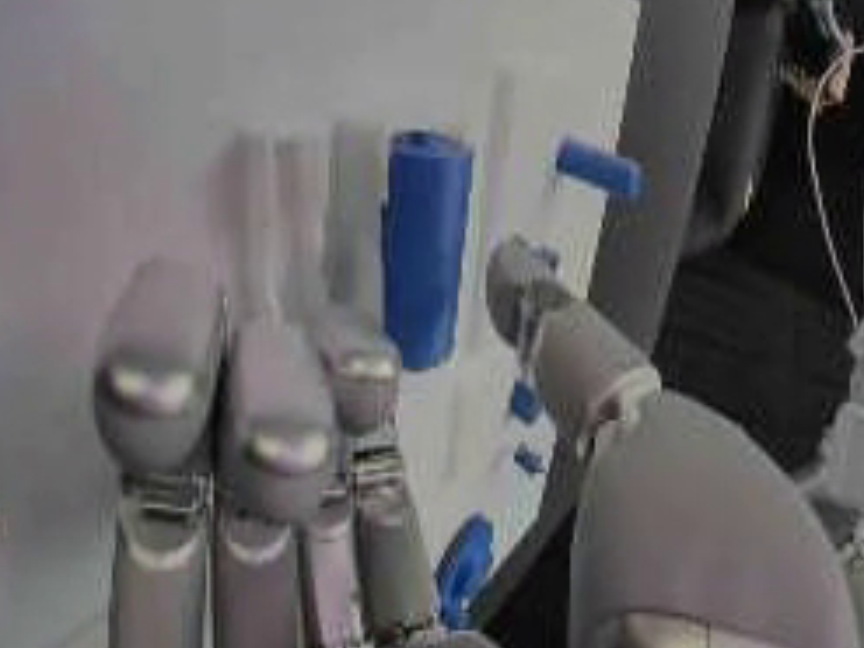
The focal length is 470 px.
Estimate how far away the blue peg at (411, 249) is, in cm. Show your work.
Real span ~ 2.4 cm
Opposite edges: (382, 246), (462, 255)
Apparent span = sqrt((462 - 382)**2 + (255 - 246)**2) = 81 px
Distance from the camera = focal length * real span / apparent span = 470 * 2.4 / 81 = 13.9 cm
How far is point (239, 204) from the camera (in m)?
0.112
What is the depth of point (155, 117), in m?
0.087
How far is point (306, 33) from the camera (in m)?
0.108
